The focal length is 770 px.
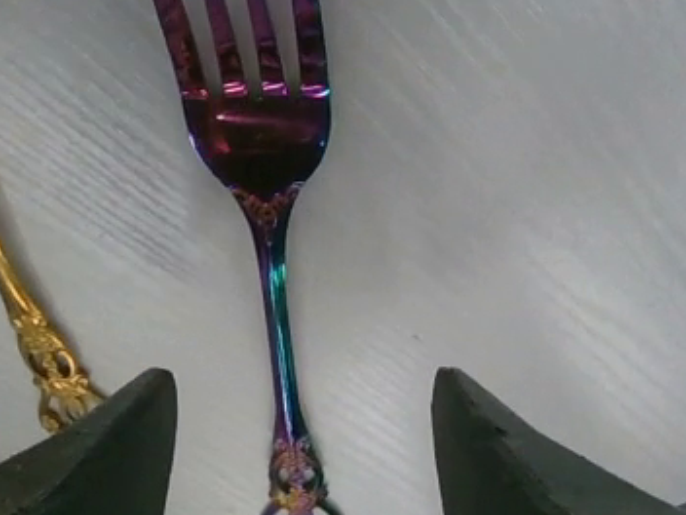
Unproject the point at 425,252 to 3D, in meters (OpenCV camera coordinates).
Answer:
(0.017, -0.001, 0.160)

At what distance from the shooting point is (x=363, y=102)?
0.138 metres

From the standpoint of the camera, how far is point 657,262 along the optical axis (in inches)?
6.43

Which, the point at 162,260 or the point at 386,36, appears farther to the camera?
the point at 162,260

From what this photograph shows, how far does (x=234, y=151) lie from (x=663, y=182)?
0.083 meters

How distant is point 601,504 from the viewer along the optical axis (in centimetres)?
8.5

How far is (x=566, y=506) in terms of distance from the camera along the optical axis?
0.084 metres

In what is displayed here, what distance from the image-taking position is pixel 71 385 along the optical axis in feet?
0.598

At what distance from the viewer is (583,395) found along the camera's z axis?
0.190m

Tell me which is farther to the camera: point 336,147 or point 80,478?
point 336,147

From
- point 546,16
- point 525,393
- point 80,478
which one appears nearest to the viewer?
point 80,478

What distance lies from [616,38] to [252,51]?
62 millimetres

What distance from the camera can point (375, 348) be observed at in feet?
0.583

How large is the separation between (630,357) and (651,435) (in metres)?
0.033

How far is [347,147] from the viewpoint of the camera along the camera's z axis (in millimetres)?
144

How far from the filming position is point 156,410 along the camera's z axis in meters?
0.129

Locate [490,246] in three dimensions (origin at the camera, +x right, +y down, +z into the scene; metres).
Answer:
(0.030, -0.002, 0.159)

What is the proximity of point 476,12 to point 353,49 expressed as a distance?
0.070 ft

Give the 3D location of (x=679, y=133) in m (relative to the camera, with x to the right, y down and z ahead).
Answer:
(0.062, -0.023, 0.143)

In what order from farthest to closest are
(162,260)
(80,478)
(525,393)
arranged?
1. (525,393)
2. (162,260)
3. (80,478)

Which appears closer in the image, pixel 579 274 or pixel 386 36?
pixel 386 36

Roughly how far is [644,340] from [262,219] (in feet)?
0.309

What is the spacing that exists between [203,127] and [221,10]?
0.069 feet
